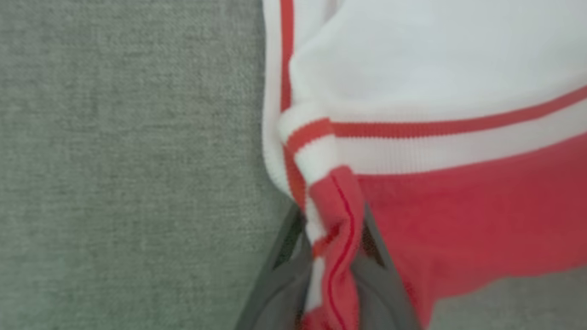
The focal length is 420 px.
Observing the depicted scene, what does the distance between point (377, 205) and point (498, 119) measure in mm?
45

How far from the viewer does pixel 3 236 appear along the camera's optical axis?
100 millimetres

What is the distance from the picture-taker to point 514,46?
0.12 meters

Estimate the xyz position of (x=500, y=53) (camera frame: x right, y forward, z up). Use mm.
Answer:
(61, 120, 33)

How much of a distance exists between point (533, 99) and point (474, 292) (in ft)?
0.20

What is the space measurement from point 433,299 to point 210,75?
0.09m

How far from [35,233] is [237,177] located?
5.0 cm

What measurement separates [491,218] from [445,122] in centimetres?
3.0

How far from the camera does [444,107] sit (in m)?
0.12

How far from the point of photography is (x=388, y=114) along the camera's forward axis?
0.11 metres

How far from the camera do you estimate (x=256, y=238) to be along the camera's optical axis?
0.11 metres

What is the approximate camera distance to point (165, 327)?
0.10 meters

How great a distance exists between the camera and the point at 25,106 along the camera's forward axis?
0.11 m

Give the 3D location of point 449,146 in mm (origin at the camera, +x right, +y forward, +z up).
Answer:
(43, 112, 5)

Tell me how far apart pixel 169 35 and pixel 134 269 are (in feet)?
0.20

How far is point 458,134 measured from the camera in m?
0.11

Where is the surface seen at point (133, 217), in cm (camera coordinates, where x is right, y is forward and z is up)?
(-4.0, 10.4, -1.3)

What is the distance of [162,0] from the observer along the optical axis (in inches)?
4.65
